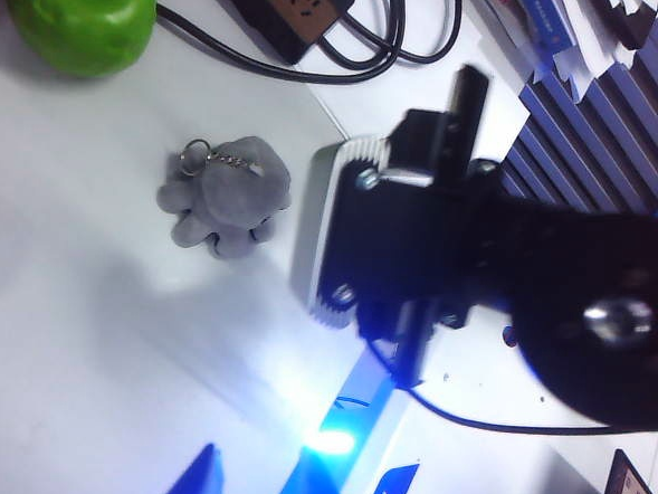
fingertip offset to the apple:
Left by 11 cm; up by 5 cm; forward by 23 cm.
